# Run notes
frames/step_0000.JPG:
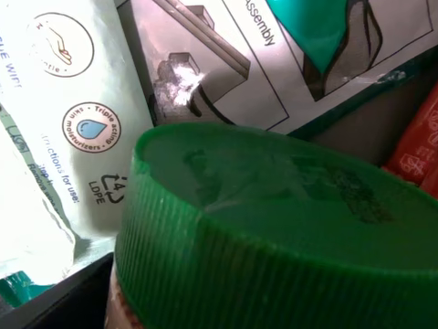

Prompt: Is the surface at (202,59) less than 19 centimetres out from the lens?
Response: Yes

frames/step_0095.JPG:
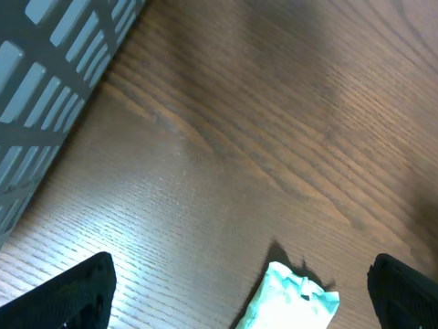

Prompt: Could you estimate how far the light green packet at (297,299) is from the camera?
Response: That's 26.4 centimetres.

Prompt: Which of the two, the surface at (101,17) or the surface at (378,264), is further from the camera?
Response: It would be the surface at (101,17).

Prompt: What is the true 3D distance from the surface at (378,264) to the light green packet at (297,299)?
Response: Roughly 20.2 centimetres.

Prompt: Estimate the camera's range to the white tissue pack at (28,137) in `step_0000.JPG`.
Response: Depth: 6.9 centimetres.

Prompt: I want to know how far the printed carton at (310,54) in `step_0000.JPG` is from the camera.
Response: 8.0 centimetres from the camera.

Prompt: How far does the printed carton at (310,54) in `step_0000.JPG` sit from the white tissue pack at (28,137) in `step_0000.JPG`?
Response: Around 7.3 centimetres, point to point.

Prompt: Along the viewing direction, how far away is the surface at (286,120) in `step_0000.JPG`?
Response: Looks like 8.7 centimetres.

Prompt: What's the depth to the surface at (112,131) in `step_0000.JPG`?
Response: Estimated at 7.4 centimetres.

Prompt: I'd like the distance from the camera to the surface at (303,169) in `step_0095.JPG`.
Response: It's 29.1 centimetres away.

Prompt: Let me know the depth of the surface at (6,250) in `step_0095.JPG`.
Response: I'd estimate 25.3 centimetres.

